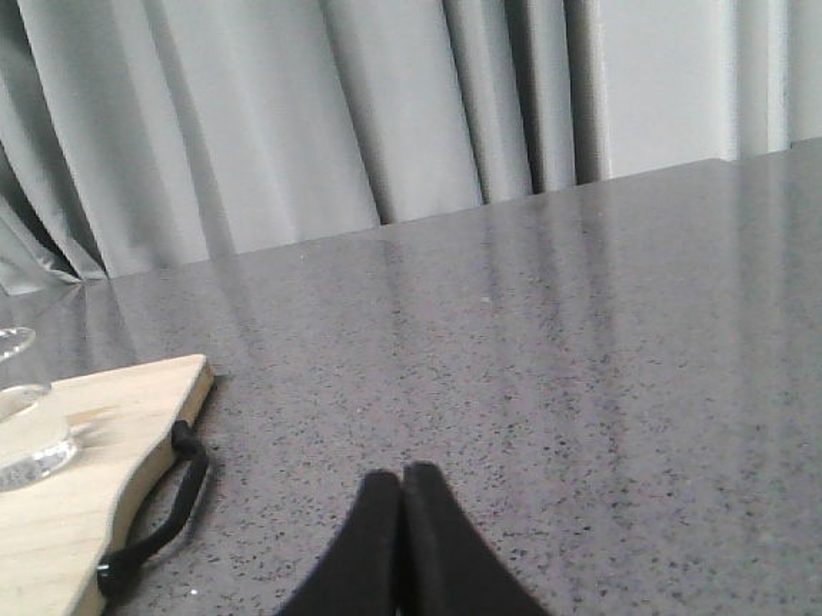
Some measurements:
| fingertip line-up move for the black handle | 4.1 inches left, 3.9 inches down. |
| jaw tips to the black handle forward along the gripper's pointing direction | 4.3 inches. |
